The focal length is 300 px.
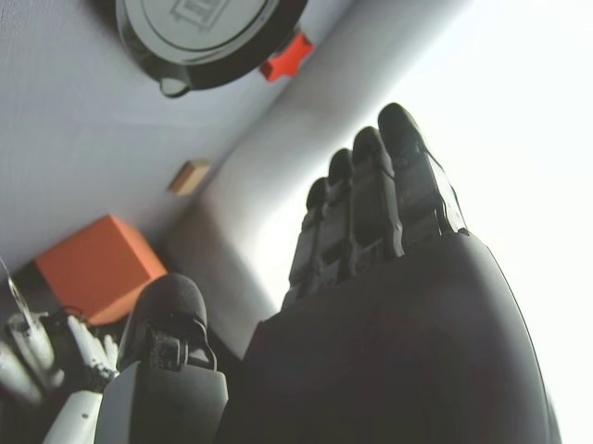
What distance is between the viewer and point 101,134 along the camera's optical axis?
26.4 cm

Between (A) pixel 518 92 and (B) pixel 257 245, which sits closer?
(A) pixel 518 92

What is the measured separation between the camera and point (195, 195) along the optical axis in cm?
50.0

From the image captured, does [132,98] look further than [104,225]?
No

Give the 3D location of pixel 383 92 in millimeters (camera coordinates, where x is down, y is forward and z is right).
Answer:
(-174, 370, 80)

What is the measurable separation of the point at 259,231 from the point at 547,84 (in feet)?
1.38

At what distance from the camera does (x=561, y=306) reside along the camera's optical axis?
1.359ft

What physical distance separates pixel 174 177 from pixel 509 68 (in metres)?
0.42

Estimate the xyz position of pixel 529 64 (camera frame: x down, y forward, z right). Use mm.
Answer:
(-183, 320, 226)

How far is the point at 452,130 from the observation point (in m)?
0.37

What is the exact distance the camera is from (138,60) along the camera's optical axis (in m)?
0.20

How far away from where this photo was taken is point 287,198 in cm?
46.6

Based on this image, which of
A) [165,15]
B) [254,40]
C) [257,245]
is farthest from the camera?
[257,245]

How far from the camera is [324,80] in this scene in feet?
1.25

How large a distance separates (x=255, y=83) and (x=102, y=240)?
0.28 metres

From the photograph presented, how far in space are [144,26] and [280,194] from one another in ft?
0.93

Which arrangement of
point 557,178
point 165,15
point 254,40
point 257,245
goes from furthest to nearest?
1. point 257,245
2. point 557,178
3. point 254,40
4. point 165,15

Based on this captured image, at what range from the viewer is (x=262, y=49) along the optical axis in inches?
10.98

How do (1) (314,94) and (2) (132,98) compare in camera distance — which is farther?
(1) (314,94)

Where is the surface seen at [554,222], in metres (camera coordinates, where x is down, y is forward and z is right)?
(-0.017, 0.375, 0.294)

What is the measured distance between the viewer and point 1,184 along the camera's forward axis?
0.776 ft

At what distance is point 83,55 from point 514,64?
392 millimetres

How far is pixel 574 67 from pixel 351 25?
24.1cm
